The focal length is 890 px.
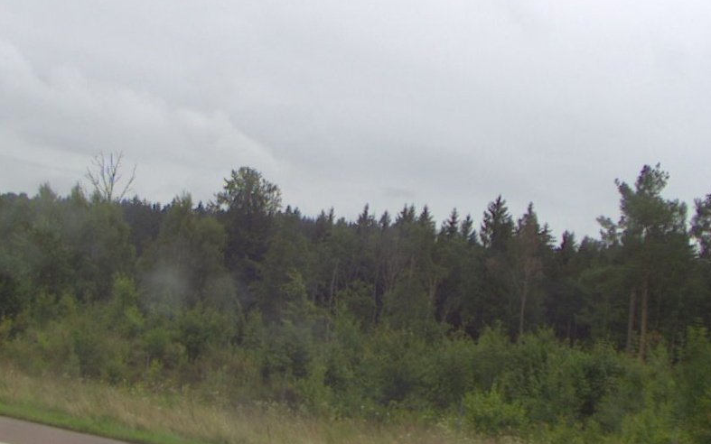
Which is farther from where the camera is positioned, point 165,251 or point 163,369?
point 165,251

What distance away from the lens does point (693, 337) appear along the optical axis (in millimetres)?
31363

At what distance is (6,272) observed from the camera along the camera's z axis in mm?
40012

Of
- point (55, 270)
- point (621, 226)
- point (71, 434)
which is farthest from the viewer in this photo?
point (621, 226)

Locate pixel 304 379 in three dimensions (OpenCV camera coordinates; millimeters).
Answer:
(-1822, 5302, 31053)

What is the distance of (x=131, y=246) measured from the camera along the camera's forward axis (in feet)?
242

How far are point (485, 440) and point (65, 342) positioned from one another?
18.5 m

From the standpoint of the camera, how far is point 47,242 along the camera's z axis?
61.9 meters

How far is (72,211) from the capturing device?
243 ft

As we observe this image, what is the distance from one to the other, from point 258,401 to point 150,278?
4099 centimetres

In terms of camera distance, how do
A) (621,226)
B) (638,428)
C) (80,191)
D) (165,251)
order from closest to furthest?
(638,428) < (165,251) < (80,191) < (621,226)

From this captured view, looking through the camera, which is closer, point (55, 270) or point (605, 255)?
point (55, 270)

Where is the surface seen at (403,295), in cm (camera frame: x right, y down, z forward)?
(399, 613, 7786)

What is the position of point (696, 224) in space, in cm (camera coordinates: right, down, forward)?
(2657, 54, 7575)

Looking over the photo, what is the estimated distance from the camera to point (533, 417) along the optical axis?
35371 millimetres

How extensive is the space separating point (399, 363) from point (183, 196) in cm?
3724

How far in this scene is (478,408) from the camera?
94.3ft

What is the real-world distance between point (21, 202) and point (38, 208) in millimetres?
1591

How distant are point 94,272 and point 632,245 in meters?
43.0

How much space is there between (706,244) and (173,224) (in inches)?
1615

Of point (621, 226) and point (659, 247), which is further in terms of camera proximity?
point (621, 226)

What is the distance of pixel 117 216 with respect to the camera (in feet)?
247

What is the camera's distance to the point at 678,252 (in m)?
74.3
